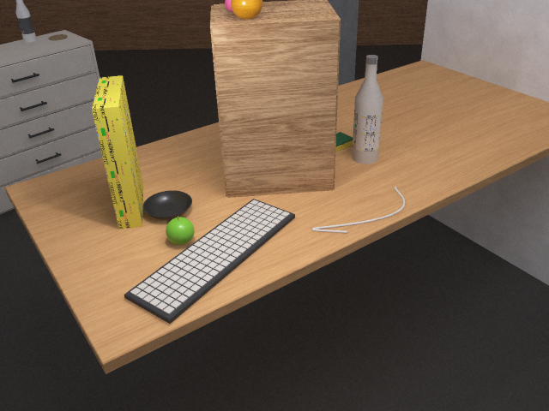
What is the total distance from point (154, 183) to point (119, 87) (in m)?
0.331

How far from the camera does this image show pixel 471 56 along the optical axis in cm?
209.4

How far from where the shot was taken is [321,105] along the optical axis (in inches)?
52.06

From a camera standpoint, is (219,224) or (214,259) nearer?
(214,259)

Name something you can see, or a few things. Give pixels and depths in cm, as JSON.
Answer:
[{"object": "box", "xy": [118, 151], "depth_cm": 122.6}, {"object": "bottle", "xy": [367, 116], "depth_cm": 149.1}, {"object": "bowl", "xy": [167, 205], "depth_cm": 141.5}]

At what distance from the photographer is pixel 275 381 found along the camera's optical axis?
1.809m

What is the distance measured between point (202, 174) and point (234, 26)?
478 millimetres

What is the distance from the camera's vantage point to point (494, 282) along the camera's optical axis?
7.143 feet

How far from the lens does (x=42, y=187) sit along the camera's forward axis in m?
1.513

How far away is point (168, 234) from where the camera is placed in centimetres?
125.0

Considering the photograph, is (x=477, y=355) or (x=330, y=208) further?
(x=477, y=355)

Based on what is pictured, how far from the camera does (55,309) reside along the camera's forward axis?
212.4 cm

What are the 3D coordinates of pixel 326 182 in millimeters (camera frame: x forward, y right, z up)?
(1444, 136, 60)

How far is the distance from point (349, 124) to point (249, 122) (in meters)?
0.559

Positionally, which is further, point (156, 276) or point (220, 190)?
point (220, 190)

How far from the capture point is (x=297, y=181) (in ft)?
4.706

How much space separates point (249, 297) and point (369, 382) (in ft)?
2.766

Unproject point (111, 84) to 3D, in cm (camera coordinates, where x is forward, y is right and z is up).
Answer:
(128.0, -37.9, 28.3)
